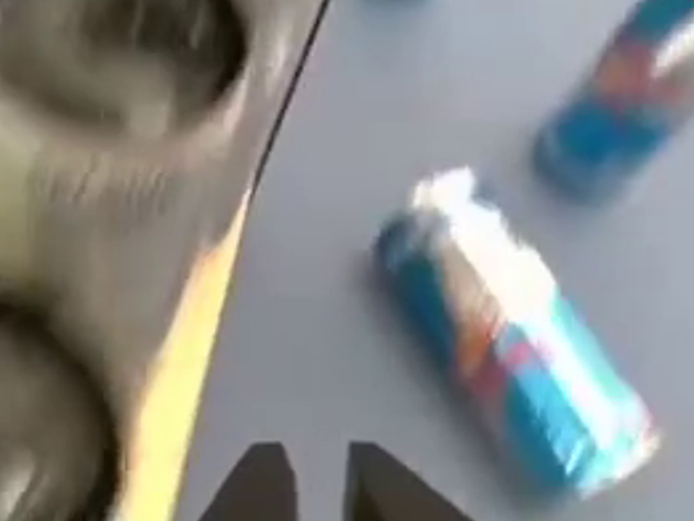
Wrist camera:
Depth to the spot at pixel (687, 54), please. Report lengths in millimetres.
Its depth is about 384 millimetres.
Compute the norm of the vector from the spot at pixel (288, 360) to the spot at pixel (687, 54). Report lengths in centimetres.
It comes to 21.1 centimetres.
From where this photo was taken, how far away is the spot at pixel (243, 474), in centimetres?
About 9.1 centimetres from the camera.
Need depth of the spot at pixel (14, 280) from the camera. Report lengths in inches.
Looks like 7.6 inches.
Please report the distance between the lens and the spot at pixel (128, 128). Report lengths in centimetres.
It's 15.3 centimetres away.
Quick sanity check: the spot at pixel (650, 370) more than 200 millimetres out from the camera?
yes
